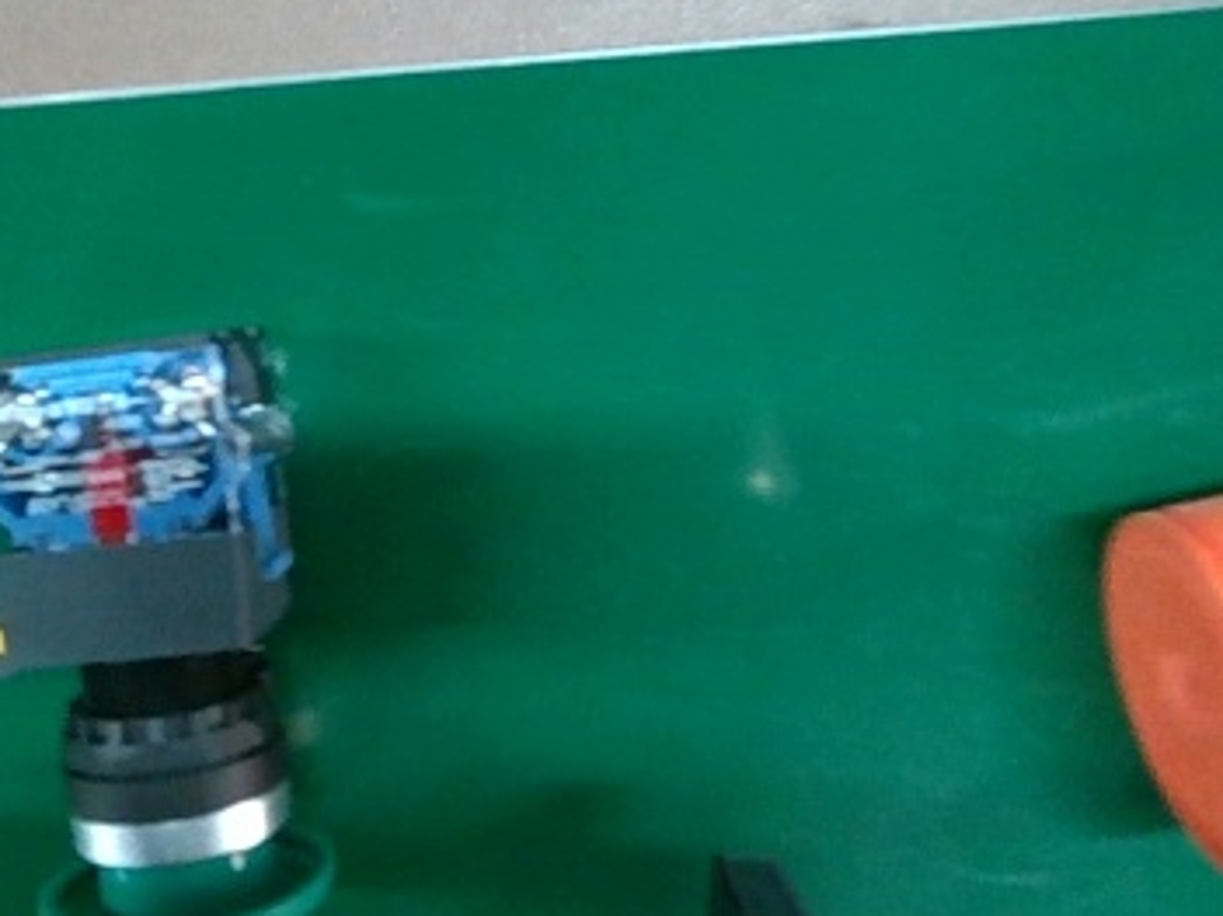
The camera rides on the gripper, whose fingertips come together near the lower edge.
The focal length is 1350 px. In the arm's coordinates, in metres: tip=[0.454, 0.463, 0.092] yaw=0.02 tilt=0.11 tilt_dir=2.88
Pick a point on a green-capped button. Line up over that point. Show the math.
Green-capped button: at (137, 604)
Going straight down, the gripper lands at: (355, 805)
Offset right in the image ≈ -0.021 m
Offset up in the image ≈ 0.035 m
Image right, in the arm's axes = (cos(yaw), sin(yaw)) = (cos(0.02), sin(0.02)) = (1.000, 0.020)
Image up, in the arm's axes = (-sin(yaw), cos(yaw)) = (-0.020, 1.000)
Move = offset right × image right + offset up × image up = -0.021 × (1.000, 0.020) + 0.035 × (-0.020, 1.000) = (-0.022, 0.035) m
Target = tip + move = (0.454, 0.463) + (-0.022, 0.035) = (0.432, 0.498) m
Distance to move = √((-0.022)² + 0.035²) = 0.041 m
Already lined up (within 0.02 m)? 0.041 ≥ 0.02, so no
